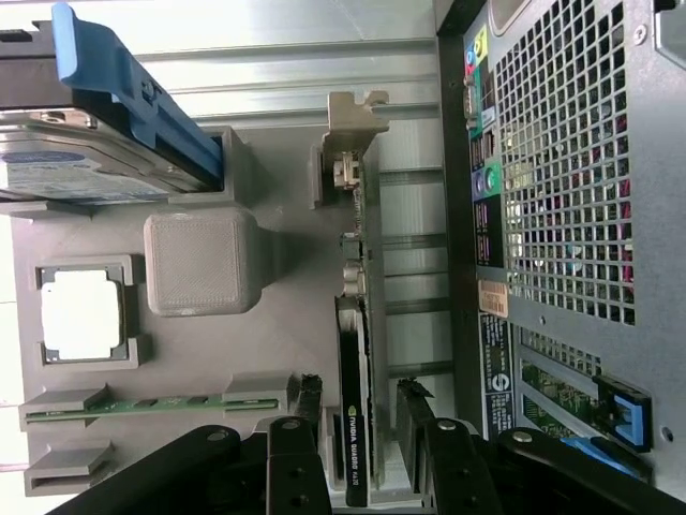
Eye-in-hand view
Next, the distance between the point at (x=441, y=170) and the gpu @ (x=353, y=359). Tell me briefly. Around 0.139 m, point to point.
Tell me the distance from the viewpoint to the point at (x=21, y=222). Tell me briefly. Roughly 0.245 m from the viewpoint.
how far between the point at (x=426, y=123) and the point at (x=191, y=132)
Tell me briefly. Best guess: 0.148 m.
